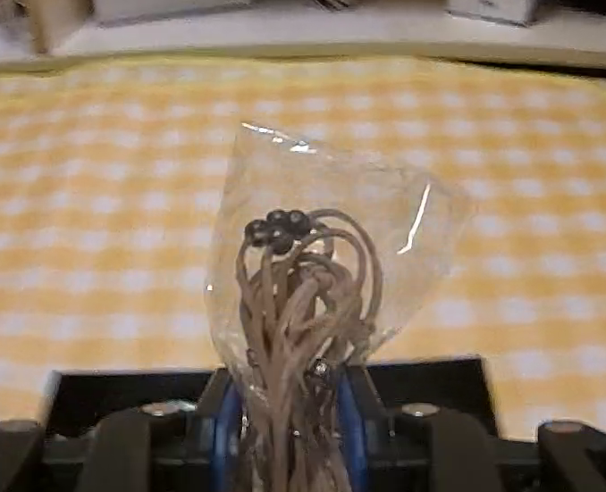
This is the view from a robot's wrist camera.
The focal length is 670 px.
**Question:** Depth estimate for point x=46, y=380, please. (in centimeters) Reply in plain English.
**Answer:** Measured from the camera, point x=46, y=380 is 36.3 cm away.

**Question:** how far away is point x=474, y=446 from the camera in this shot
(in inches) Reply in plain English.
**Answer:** In this image, the depth of point x=474, y=446 is roughly 3.4 in.

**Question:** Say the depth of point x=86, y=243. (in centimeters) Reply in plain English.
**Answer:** Point x=86, y=243 is at a depth of 44.5 cm.

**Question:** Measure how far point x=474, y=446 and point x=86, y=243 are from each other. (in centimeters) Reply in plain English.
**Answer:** Straight-line distance, point x=474, y=446 to point x=86, y=243: 40.0 cm.

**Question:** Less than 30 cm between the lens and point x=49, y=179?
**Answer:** nope

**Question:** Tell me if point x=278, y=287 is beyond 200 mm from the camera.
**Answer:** nope

